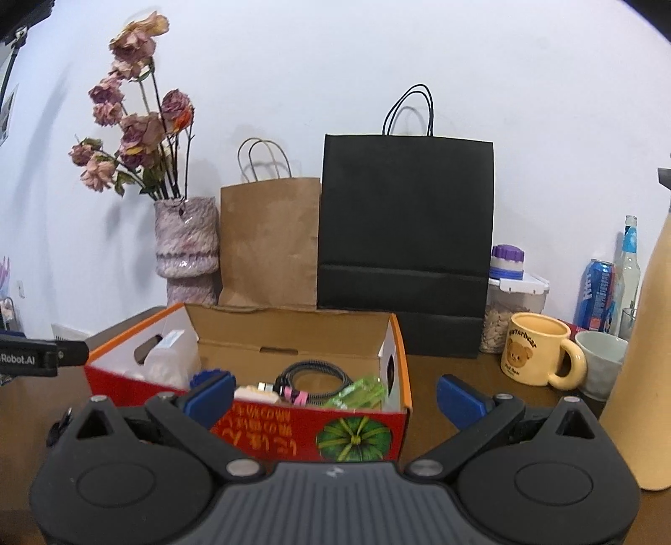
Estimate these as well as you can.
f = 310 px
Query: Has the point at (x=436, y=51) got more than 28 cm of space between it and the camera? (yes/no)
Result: yes
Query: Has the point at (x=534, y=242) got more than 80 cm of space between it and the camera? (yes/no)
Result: no
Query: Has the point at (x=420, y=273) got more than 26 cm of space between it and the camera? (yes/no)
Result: yes
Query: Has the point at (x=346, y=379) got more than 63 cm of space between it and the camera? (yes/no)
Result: no
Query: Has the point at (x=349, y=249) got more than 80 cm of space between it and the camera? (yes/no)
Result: no
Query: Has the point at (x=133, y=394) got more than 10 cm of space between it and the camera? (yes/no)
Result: yes
